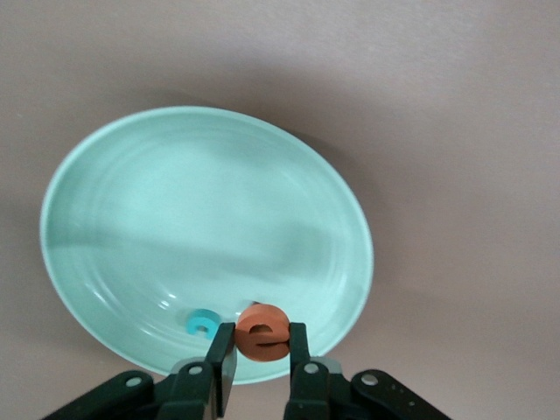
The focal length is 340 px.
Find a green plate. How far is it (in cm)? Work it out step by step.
Pixel: (158, 220)
Edge pixels: (42, 256), (364, 216)
Span in the image = sqrt((364 - 42)^2 + (256 - 216)^2) = 324 px
True span ≈ 19.1 cm
Depth = focal length * true span / span in the image = 340 * 19.1 / 324 = 20.0 cm
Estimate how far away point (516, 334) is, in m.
0.260
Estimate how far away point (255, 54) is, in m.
0.177
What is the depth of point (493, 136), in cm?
19.4
